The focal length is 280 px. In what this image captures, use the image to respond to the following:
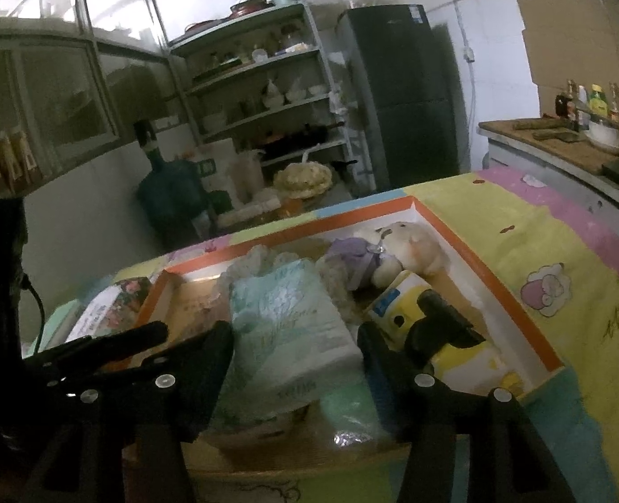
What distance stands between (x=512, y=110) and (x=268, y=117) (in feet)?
5.565

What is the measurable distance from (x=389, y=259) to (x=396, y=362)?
118 mm

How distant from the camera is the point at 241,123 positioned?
1.705 m

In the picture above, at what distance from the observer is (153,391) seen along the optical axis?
0.211ft

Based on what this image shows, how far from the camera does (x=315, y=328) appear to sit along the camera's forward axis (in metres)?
0.114

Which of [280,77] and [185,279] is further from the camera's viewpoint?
[280,77]

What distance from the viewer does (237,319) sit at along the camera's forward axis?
5.03 inches

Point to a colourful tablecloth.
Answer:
(571, 262)

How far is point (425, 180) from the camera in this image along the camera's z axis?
72.47 inches

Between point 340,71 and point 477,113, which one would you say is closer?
point 477,113

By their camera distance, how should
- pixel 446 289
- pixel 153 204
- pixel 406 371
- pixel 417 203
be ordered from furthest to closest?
pixel 153 204
pixel 417 203
pixel 446 289
pixel 406 371

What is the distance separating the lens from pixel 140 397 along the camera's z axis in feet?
0.200

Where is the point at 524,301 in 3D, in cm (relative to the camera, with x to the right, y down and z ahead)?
(16.4, 3.7, 15.9)

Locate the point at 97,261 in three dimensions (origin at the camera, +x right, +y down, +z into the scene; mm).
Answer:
(-620, 29, 632)

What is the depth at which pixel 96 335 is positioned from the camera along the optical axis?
179 millimetres

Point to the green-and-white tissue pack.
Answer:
[289, 321]

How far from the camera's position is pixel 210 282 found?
0.295 meters

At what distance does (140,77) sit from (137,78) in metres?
0.054

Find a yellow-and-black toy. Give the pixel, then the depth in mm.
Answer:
(437, 332), 132 mm

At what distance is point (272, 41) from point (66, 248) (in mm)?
2005
